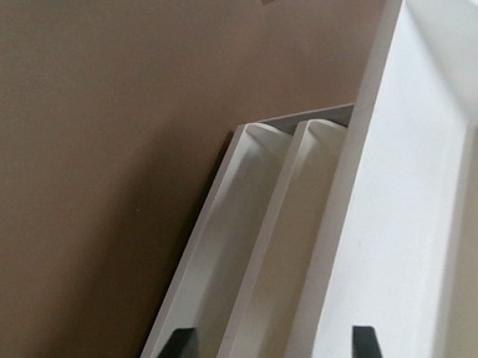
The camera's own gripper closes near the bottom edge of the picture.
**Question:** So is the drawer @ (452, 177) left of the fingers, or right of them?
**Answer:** Right.

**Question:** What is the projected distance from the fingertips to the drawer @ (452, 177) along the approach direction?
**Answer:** Approximately 174 mm.

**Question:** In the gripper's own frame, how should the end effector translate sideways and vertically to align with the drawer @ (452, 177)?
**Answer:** 111 mm right and 42 mm up.

